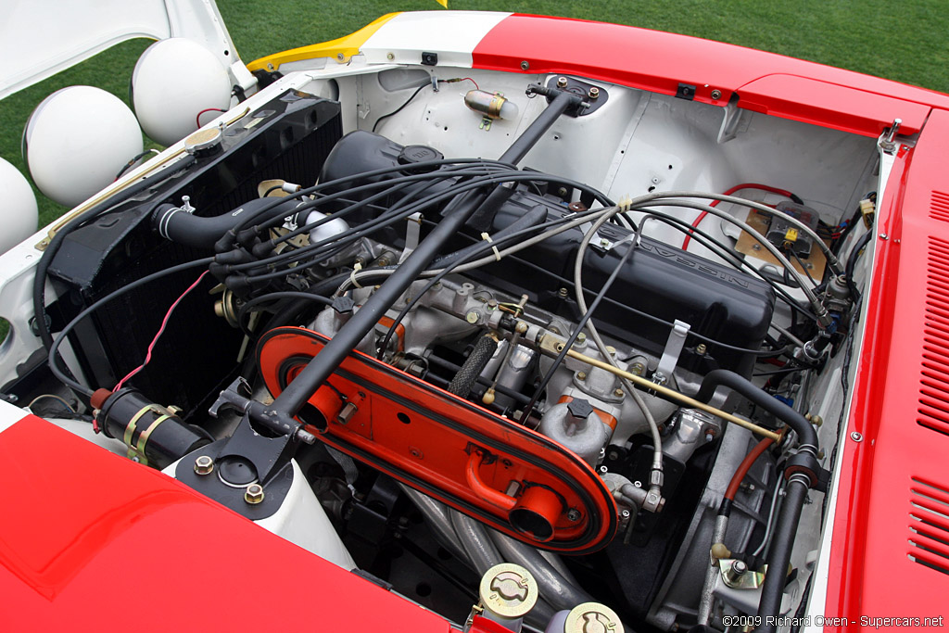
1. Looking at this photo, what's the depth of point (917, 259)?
0.997m
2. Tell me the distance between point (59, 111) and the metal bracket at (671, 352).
0.944m
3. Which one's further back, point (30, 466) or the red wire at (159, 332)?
the red wire at (159, 332)
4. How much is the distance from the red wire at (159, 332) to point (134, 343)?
0.058m
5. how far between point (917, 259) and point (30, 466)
0.996m
